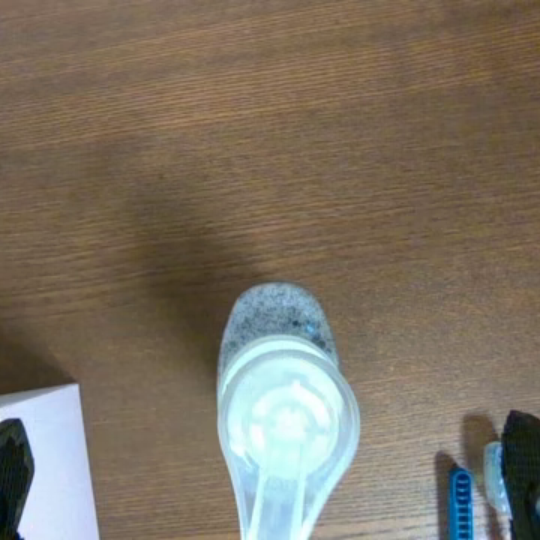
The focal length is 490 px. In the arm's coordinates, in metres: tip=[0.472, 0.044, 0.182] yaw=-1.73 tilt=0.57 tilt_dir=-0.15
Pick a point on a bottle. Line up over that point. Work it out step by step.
Bottle: at (287, 398)
Spot straight below the gripper: (249, 412)
Error right in the image ≈ 0.012 m
Error up in the image ≈ 0.004 m
Image right, in the arm's axes = (cos(yaw), sin(yaw)) = (cos(-1.73), sin(-1.73)) = (-0.159, -0.987)
Image up, in the arm's axes = (-sin(yaw), cos(yaw)) = (0.987, -0.159)
Move = error right × image right + error up × image up = 0.012 × (-0.159, -0.987) + 0.004 × (0.987, -0.159) = (0.002, -0.012) m
New position = tip + move = (0.472, 0.044) + (0.002, -0.012) = (0.474, 0.032) m
Length of the move = √(0.002² + (-0.012)²) = 0.012 m
Lined up to begin with (within 0.02 m)? 0.012 < 0.02, so yes
